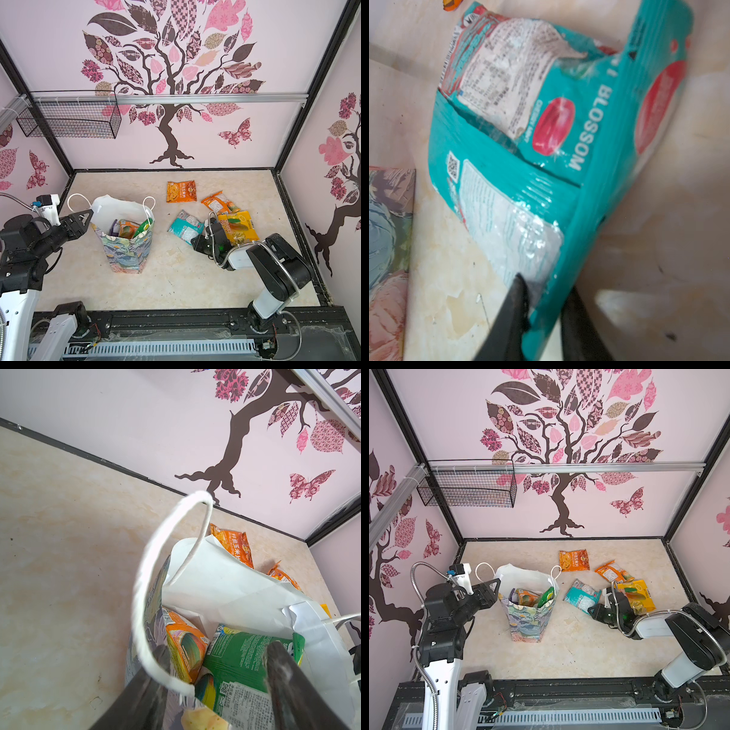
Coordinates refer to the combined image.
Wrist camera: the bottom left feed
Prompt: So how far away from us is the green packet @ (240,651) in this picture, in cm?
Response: Depth: 26.6 cm.

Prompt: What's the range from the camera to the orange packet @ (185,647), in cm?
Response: 27.7 cm from the camera.

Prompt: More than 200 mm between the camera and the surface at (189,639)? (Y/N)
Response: Y

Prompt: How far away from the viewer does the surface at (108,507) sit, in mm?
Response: Its depth is about 501 mm.

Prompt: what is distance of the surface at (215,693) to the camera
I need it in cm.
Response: Depth: 24.9 cm.

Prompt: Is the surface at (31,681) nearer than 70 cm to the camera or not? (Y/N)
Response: Y

